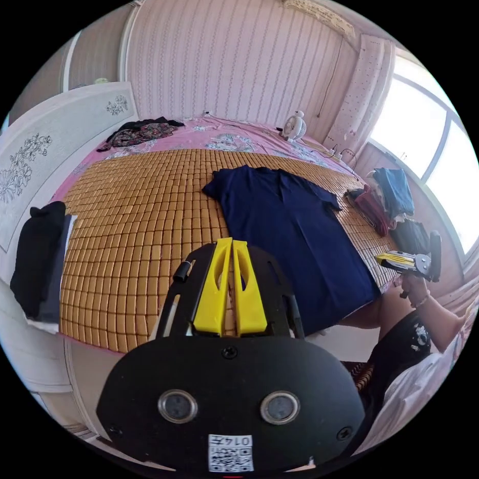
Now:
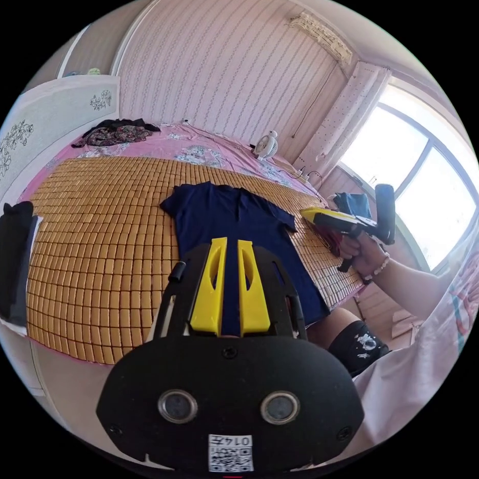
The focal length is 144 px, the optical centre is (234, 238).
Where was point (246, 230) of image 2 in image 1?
[292, 210]
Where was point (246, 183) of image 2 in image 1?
[282, 164]
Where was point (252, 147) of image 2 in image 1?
[279, 130]
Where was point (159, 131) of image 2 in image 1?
[183, 125]
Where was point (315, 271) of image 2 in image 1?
[364, 250]
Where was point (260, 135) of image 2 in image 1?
[285, 117]
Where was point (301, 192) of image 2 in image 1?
[337, 171]
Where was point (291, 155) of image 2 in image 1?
[319, 134]
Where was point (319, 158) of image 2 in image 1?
[348, 136]
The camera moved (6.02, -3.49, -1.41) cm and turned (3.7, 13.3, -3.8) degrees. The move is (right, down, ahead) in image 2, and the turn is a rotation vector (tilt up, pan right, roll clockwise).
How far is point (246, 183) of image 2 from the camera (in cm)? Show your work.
Match in image 1: (282, 164)
Lens distortion: too large to triangulate
Depth by eye: about 96.1 cm
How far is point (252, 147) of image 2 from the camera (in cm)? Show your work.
Match in image 1: (279, 130)
Lens distortion: too large to triangulate
Depth by eye: about 179.3 cm
